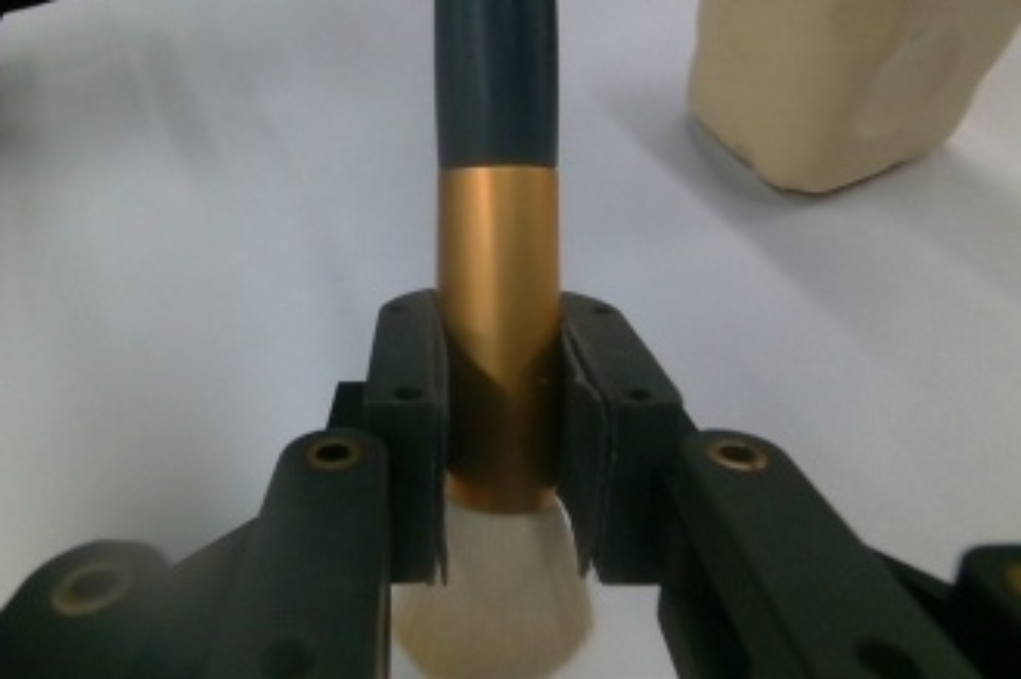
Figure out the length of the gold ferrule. 0.040 m
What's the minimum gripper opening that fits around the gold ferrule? 0.013 m
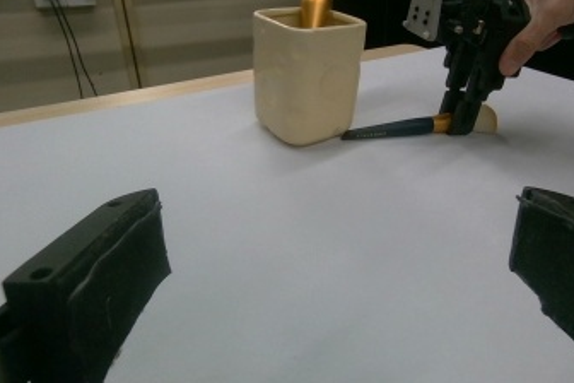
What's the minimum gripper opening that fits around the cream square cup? 0.096 m
